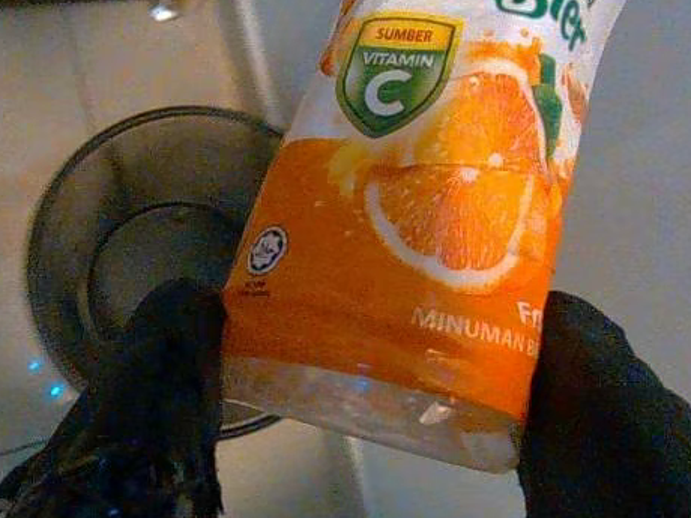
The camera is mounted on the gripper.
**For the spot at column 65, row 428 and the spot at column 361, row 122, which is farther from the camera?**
spot at column 361, row 122

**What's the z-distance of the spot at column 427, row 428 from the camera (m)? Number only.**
0.082

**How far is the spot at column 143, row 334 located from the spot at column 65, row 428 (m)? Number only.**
0.017

